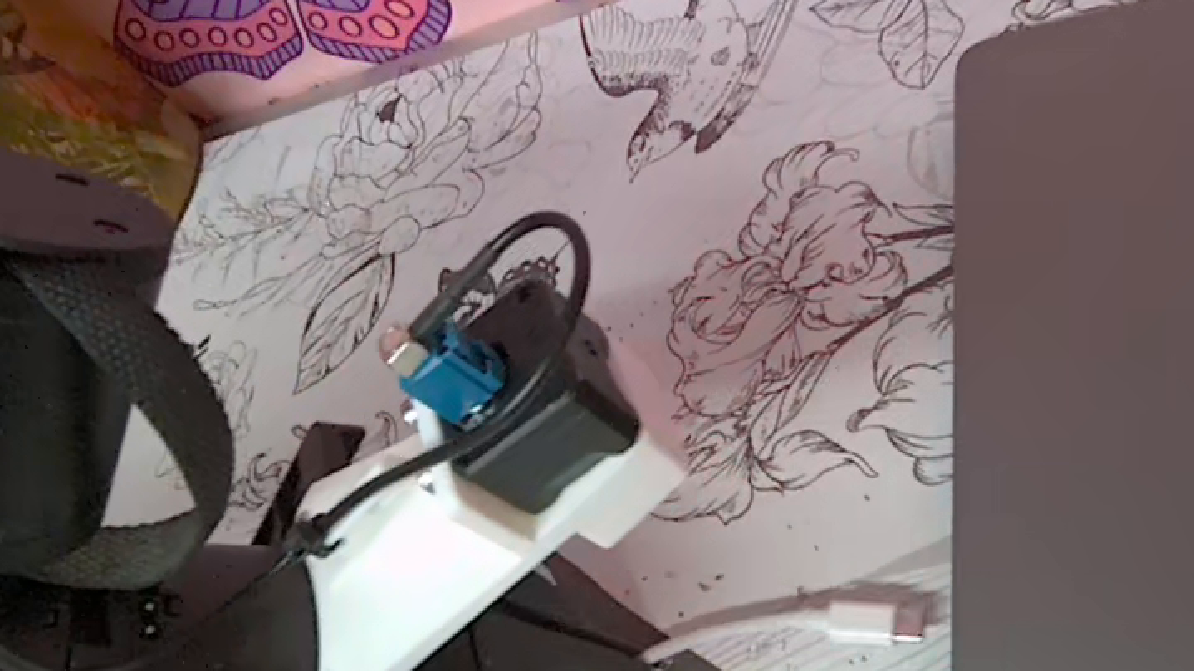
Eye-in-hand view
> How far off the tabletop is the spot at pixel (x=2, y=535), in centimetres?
18.4 cm
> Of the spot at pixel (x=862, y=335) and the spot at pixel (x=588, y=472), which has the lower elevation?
the spot at pixel (x=862, y=335)
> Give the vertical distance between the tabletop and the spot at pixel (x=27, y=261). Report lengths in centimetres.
20.8 cm
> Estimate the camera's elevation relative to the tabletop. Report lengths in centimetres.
28.6 cm
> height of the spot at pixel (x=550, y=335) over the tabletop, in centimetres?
13.6 cm
